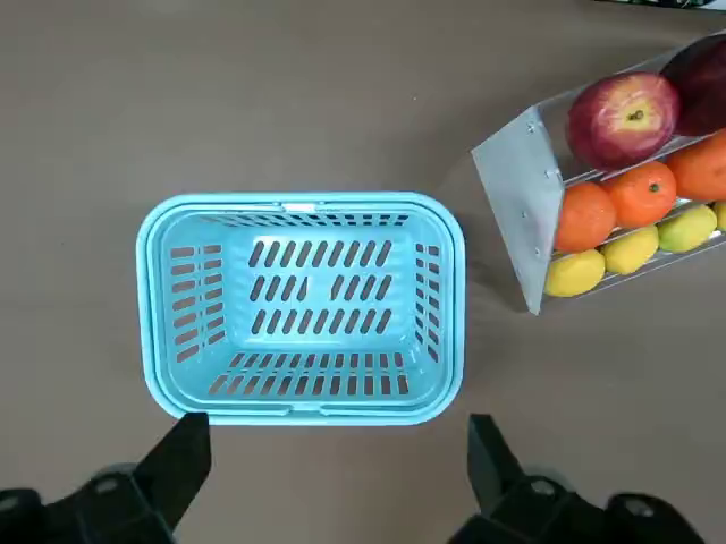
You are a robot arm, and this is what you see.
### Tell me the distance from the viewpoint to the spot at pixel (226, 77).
22.9 inches

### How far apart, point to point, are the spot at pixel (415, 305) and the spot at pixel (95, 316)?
17.7 inches

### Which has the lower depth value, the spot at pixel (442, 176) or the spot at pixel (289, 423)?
the spot at pixel (289, 423)

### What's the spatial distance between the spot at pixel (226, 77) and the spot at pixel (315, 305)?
12.9 inches

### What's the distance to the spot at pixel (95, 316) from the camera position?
24.3 inches

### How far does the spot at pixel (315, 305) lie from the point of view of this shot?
24.1 inches

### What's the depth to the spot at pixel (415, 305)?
23.2 inches

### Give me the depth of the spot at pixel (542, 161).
15.4 inches

